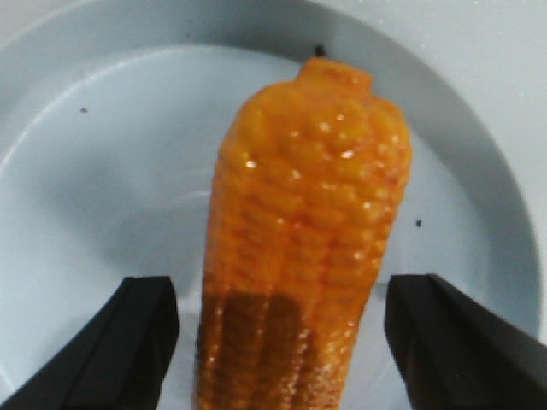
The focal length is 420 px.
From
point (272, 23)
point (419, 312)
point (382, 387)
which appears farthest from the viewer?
point (382, 387)

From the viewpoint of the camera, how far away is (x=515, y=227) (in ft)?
0.421

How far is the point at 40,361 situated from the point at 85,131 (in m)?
0.079

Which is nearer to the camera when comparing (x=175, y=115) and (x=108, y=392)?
(x=108, y=392)

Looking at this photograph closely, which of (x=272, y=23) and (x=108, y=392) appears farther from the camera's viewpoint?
(x=272, y=23)

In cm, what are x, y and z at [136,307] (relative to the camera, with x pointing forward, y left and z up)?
(9.5, 3.0, -2.5)

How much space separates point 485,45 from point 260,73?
0.065 meters

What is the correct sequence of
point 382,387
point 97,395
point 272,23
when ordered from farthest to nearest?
point 382,387 > point 272,23 > point 97,395

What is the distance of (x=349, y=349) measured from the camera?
107mm

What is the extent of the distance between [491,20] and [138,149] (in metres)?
0.108

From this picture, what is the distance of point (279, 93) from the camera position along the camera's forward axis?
9.1cm

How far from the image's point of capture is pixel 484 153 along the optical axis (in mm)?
127

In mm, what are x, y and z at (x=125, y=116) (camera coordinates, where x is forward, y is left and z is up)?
(124, 43, 23)

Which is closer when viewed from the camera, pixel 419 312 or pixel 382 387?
pixel 419 312

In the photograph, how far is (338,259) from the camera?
9.5cm

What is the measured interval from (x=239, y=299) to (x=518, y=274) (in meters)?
0.088

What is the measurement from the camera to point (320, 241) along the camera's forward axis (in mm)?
93

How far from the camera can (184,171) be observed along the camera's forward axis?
12.7 centimetres

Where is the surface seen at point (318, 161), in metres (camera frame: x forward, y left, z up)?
(0.088, -0.010, 0.007)

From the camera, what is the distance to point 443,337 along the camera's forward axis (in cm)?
8.6

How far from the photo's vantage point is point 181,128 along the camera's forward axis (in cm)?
12.4

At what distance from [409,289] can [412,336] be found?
1.3 centimetres
